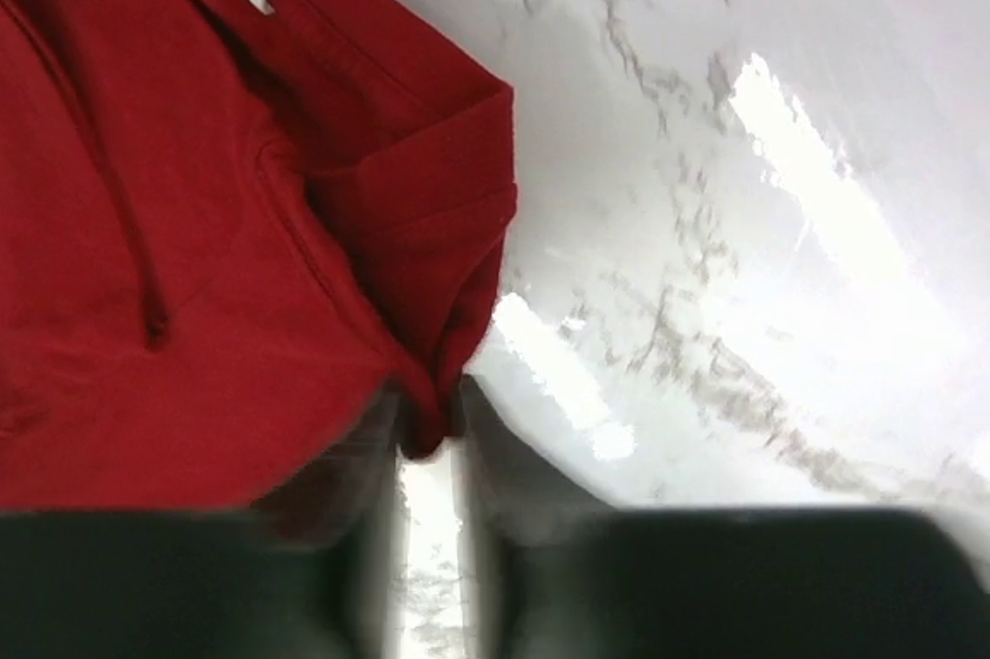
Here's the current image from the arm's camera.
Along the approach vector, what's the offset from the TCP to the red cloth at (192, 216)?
It's 0.085 metres.
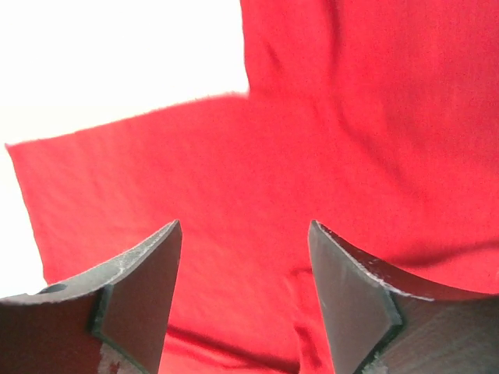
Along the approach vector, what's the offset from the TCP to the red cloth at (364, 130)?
It's 0.086 metres.
